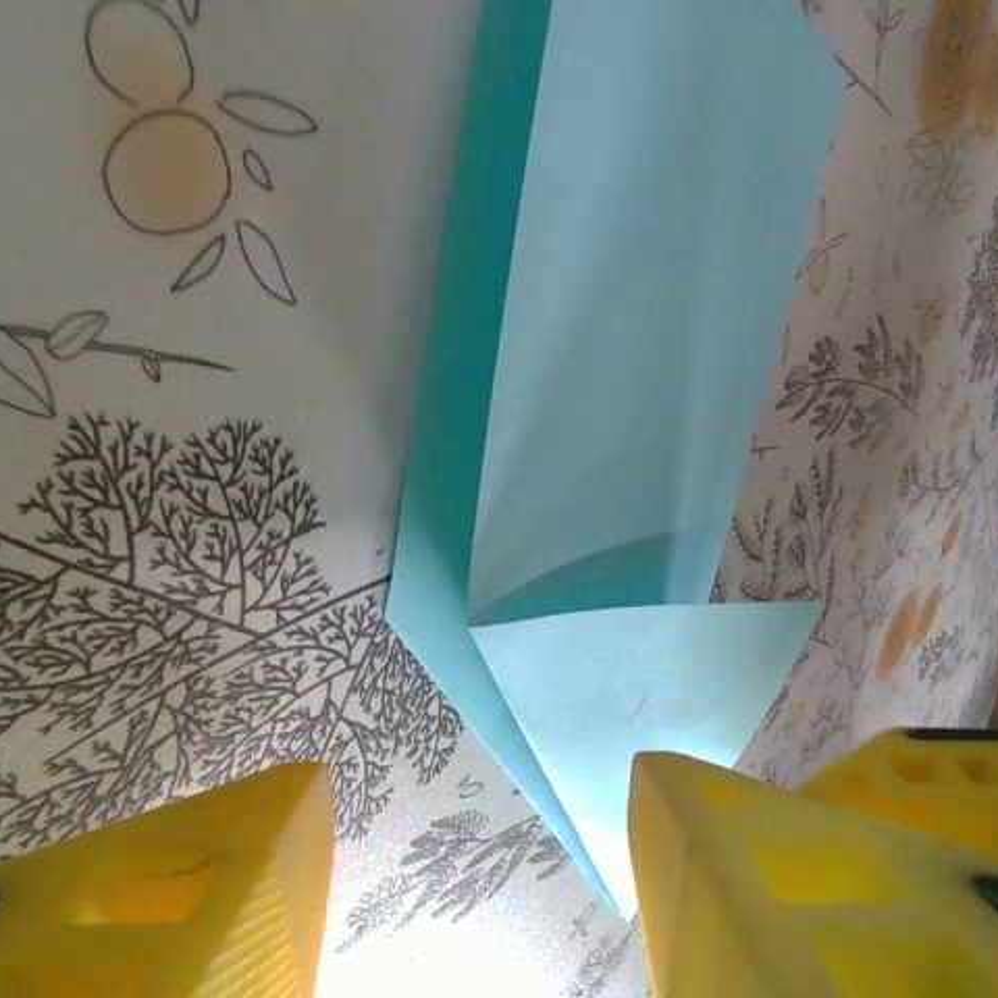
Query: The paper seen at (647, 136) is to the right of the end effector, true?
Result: yes
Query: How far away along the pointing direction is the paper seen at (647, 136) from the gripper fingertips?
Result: 2.6 inches
